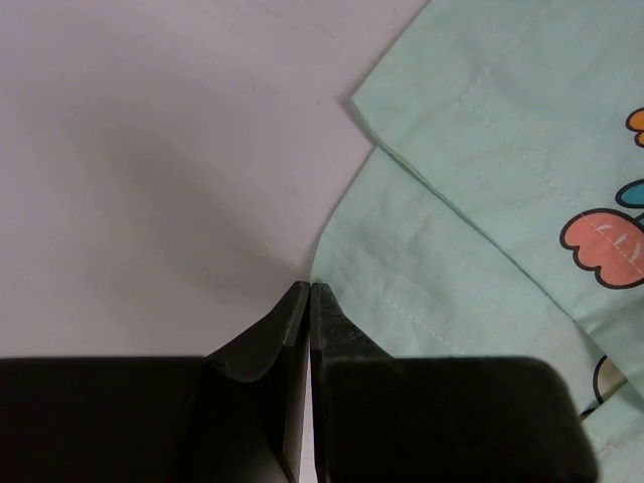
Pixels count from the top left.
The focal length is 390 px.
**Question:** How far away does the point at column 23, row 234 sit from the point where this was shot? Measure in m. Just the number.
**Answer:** 0.151

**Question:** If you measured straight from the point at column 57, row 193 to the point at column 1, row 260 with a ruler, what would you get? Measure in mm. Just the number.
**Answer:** 38

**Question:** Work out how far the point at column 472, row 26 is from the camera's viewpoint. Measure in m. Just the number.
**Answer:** 0.125

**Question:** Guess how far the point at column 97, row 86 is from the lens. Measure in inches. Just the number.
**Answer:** 5.4

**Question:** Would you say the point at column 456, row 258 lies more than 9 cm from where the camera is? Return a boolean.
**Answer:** true

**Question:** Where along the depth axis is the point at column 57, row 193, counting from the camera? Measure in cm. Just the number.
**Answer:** 14.6

